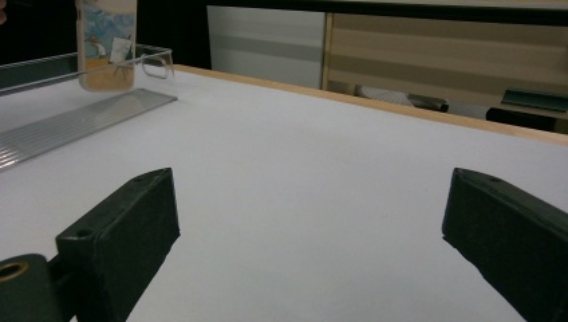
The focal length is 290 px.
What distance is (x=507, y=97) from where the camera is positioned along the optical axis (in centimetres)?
120.8

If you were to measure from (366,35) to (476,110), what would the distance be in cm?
95.3

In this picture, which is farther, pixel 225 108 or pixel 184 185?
pixel 225 108

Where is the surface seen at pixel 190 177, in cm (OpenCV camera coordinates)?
(-8.9, 1.6, 28.0)

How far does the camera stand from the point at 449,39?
1203 millimetres

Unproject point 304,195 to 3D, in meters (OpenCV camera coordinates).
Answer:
(0.019, 0.030, 0.258)

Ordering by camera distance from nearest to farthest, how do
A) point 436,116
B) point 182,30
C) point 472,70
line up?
point 436,116 < point 472,70 < point 182,30

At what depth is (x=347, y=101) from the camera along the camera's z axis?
1.677 ft

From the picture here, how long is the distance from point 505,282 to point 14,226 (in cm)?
30.5

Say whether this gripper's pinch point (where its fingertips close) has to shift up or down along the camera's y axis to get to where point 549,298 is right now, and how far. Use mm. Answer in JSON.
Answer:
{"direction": "down", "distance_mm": 23}

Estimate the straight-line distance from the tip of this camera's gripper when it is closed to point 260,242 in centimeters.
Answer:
11.6

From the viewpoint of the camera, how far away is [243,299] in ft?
0.57

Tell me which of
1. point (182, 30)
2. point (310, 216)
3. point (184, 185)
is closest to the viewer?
point (310, 216)

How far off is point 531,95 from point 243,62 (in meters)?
1.41

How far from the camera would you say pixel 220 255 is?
0.661ft

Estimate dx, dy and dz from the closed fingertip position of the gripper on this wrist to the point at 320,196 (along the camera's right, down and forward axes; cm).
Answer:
(2.4, 2.5, 14.3)

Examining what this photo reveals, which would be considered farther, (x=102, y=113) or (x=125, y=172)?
(x=102, y=113)

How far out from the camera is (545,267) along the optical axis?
63 millimetres

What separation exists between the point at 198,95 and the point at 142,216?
0.43 metres

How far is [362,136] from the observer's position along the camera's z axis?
0.35 m

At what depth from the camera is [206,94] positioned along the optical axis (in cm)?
47.5

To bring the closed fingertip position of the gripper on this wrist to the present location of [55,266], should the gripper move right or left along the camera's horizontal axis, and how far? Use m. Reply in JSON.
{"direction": "left", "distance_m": 0.054}

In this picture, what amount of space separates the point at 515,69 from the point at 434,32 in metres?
0.34

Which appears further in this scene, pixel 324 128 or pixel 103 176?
pixel 324 128

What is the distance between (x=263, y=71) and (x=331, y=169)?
4.999ft

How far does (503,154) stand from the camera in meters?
0.32

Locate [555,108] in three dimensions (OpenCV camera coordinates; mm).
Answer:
(1078, -209, 1147)
